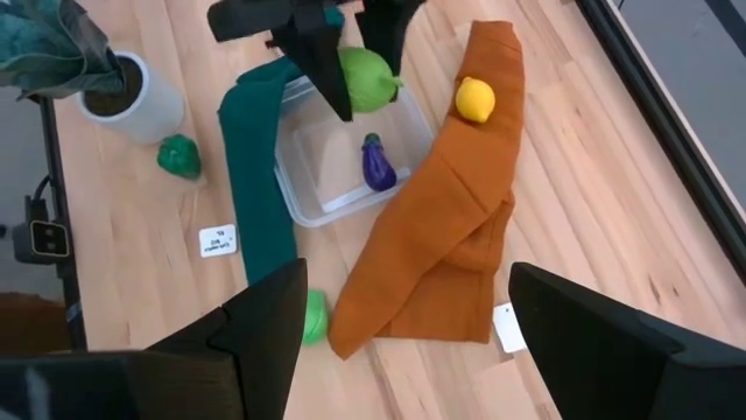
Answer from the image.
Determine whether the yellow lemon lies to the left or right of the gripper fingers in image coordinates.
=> right
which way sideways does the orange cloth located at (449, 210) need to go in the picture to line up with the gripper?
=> left
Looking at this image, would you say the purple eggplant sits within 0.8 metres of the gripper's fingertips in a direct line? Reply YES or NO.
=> YES
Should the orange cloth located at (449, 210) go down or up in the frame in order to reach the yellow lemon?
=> up
